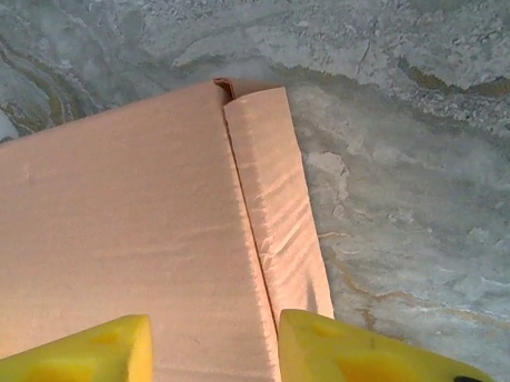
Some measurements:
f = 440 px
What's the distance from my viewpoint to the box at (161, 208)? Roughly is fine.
13 cm
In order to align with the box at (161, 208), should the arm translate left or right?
left
